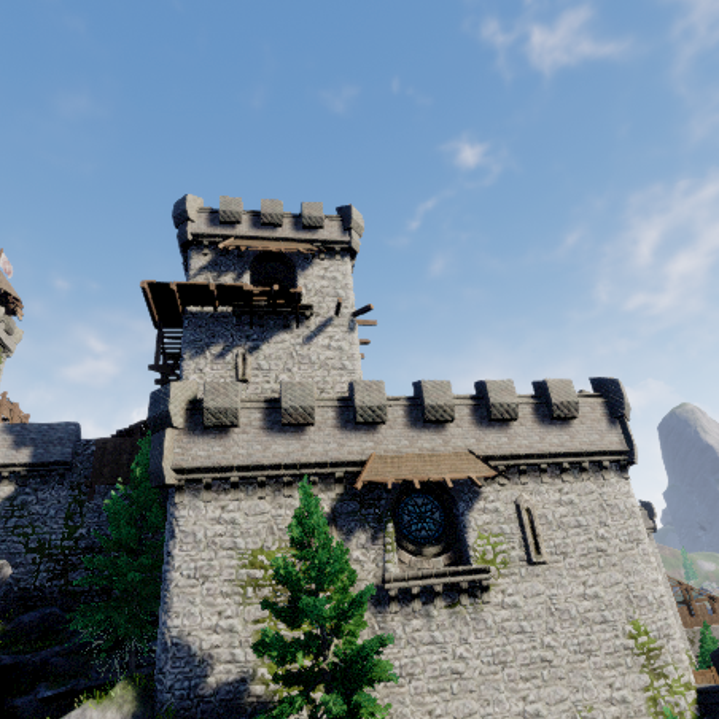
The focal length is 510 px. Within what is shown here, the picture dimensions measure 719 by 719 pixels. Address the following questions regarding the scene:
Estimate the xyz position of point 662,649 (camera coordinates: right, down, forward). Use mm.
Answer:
(11792, 11302, 19286)

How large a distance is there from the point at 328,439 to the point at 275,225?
16.9 metres

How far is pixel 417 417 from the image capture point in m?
21.8

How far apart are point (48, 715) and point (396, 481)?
1821 centimetres

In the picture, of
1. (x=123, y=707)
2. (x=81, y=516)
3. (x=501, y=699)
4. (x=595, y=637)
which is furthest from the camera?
(x=81, y=516)

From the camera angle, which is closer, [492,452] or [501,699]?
[501,699]

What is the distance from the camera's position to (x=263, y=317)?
29.4m

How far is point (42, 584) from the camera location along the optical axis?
28186 millimetres

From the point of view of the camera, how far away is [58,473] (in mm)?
30734

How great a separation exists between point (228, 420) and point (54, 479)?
17.8m

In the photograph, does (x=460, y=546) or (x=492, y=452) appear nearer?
(x=460, y=546)

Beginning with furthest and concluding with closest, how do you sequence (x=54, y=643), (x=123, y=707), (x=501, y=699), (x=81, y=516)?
(x=81, y=516)
(x=54, y=643)
(x=501, y=699)
(x=123, y=707)

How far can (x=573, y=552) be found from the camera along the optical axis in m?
20.5

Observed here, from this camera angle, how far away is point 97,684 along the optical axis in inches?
901

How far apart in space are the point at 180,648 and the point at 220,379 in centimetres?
1366

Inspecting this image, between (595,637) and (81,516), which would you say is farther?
(81,516)

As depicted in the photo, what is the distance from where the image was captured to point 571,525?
829 inches

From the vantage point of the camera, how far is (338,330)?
30068 mm

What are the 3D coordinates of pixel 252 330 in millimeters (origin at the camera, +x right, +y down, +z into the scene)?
(-6079, -1642, 29081)

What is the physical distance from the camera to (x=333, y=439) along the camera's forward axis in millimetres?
20665

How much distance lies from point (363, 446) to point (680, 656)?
1475 centimetres

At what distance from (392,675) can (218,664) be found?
22.6ft

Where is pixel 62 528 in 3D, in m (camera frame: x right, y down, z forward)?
(-17.22, 9.87, 29.67)
